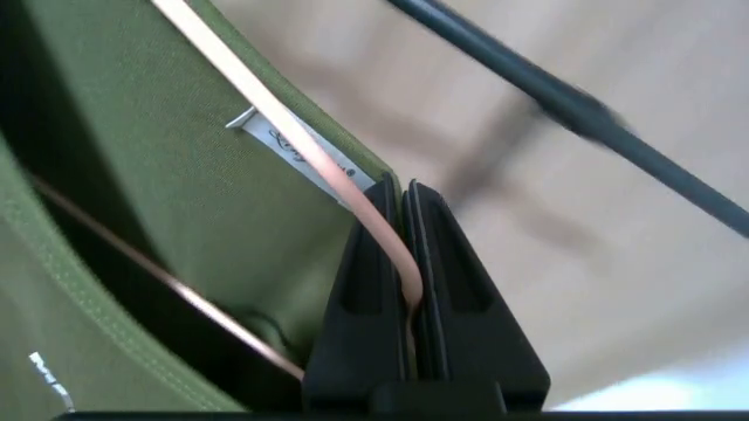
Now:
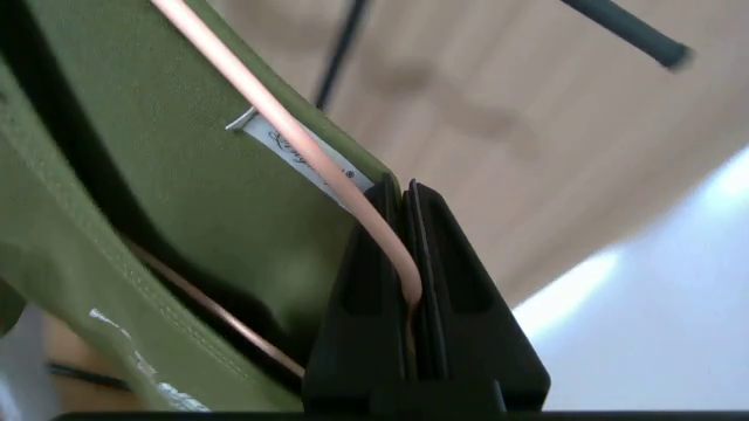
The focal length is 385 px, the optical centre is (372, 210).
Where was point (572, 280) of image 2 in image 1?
[623, 395]
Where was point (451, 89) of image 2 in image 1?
[524, 197]
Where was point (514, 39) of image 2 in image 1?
[596, 163]
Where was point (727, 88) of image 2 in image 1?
out of view
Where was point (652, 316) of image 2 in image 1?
out of view
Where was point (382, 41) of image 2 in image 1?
[465, 148]
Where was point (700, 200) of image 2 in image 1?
out of view
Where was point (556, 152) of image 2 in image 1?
[623, 270]
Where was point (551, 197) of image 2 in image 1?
[612, 309]
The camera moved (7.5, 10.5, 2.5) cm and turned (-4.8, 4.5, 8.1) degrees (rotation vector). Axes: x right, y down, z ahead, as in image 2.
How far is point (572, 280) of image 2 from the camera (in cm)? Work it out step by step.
Match in image 1: (623, 395)
Lens distortion: small
Corrected for the turn = (623, 395) rotated by (4.8, -4.5, -8.1) degrees = (594, 318)
Shift in y = 318 - 280 = 38 px
Pixels from centre = 318 - 210 = 108 px
Depth = (focal length * move down - pixels from centre * move ahead) / shift = (385 * 10.5 - 108 * 2.5) / 38 = (4042.5 - 270) / 38 = 3772.5 / 38 = 99.3 cm
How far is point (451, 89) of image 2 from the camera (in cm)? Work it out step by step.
Match in image 1: (524, 197)
Lens distortion: small
Corrected for the turn = (524, 197) rotated by (4.8, -4.5, -8.1) degrees = (486, 147)
Shift in y = 147 - 89 = 58 px
Pixels from centre = 147 - 210 = -63 px
Depth = (focal length * move down - pixels from centre * move ahead) / shift = (385 * 10.5 - (-63) * 2.5) / 58 = (4042.5 - (-157.5)) / 58 = 4200 / 58 = 72.4 cm
